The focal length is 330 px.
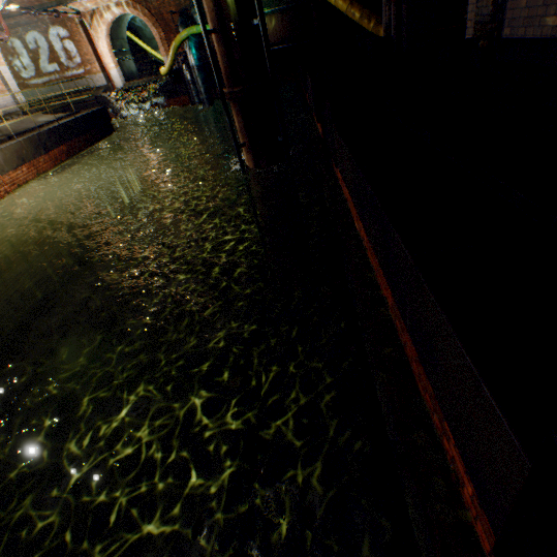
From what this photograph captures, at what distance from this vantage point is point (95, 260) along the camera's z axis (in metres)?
13.4

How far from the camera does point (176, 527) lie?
241 inches

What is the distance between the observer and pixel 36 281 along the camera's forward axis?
36.7 feet

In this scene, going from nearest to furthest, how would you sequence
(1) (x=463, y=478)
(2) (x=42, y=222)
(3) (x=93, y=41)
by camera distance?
1. (1) (x=463, y=478)
2. (2) (x=42, y=222)
3. (3) (x=93, y=41)

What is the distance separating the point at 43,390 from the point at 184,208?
10.9 metres

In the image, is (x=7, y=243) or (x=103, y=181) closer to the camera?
(x=7, y=243)

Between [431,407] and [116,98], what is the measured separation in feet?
79.3

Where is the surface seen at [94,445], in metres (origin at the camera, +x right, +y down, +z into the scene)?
(-4.05, 3.69, 7.75)

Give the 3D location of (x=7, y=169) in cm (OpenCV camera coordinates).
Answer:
(-840, -343, 1062)

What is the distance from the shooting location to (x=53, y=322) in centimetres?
1075

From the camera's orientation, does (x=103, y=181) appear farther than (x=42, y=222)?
Yes

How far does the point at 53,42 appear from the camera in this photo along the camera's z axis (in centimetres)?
2054

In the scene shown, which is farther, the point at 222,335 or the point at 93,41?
the point at 93,41

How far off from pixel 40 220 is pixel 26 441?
285 inches

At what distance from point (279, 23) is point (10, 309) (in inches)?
492

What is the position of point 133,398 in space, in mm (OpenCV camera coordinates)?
(-3492, 2889, 8404)

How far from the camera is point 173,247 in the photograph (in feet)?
47.4

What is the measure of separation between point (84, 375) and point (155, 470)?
3834 mm

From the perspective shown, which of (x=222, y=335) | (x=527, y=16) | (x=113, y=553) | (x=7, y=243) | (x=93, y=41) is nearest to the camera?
(x=527, y=16)

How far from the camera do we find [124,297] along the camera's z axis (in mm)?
11816

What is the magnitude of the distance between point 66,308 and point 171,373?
5148mm

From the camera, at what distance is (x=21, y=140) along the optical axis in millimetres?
11306

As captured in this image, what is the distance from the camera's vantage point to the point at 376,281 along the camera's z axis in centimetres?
372
